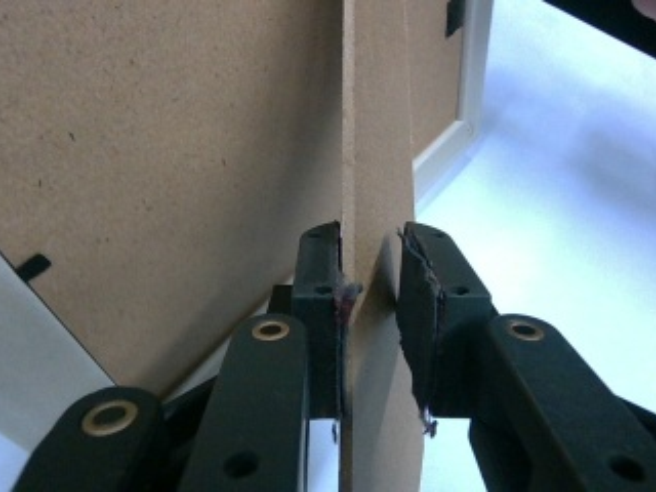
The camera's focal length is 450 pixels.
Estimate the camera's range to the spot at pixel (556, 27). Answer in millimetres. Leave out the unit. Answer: 395
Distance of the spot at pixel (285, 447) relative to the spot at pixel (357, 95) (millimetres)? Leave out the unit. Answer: 73
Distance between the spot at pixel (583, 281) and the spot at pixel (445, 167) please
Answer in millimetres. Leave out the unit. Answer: 99
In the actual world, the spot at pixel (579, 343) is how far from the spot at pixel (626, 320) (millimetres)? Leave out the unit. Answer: 37
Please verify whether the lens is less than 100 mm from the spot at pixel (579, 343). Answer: nope
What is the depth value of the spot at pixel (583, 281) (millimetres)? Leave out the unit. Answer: 240
